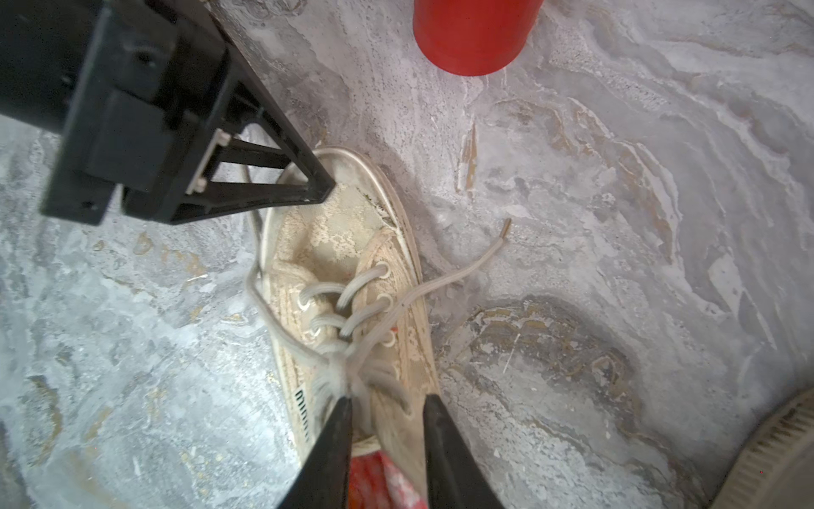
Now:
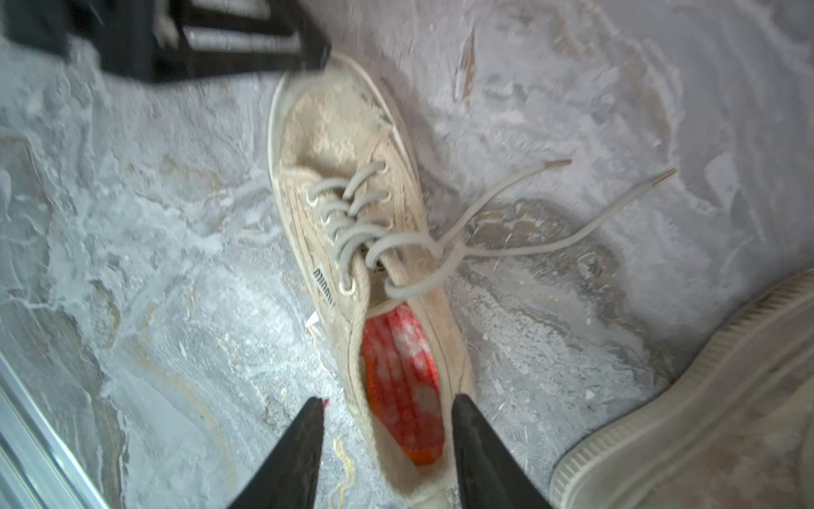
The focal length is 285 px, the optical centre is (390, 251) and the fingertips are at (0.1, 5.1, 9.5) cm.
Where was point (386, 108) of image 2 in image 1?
[390, 209]
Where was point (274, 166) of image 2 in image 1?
[267, 260]
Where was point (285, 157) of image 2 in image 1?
[280, 252]
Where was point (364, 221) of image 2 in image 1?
[360, 339]
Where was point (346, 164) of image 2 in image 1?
[344, 260]
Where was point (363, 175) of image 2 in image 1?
[363, 281]
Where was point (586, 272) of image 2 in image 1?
[601, 378]
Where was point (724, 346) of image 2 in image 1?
[757, 472]
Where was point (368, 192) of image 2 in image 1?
[367, 303]
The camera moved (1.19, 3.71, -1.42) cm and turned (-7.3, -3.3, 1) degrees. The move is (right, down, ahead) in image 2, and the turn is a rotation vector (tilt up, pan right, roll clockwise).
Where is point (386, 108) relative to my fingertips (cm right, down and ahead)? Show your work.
Same point in image 1: (390, 209)
Lens distortion: small, but non-square pixels can throw off triangulation
Depth by eye ≈ 17.2 cm
Right of the camera ≈ -0.2 cm
Down from the camera ≈ -8.0 cm
From the fingertips = (right, down, depth) - fingertips = (-0.2, -8.0, 17.2) - (0.1, 5.1, 9.5) = (-0.3, -13.1, 7.7) cm
Would the fingertips close on that exact spot? no
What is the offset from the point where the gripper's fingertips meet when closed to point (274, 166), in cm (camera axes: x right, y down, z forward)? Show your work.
Same point in image 1: (267, 260)
Lens distortion: small, but non-square pixels can throw off triangulation
Depth by eye ≈ 18.6 cm
Right of the camera ≈ -7.6 cm
Down from the camera ≈ -5.2 cm
From the fingertips = (right, down, depth) - fingertips = (-7.6, -5.2, 18.6) - (0.1, 5.1, 9.5) = (-7.7, -10.3, 9.1) cm
Would the fingertips close on that exact spot? no
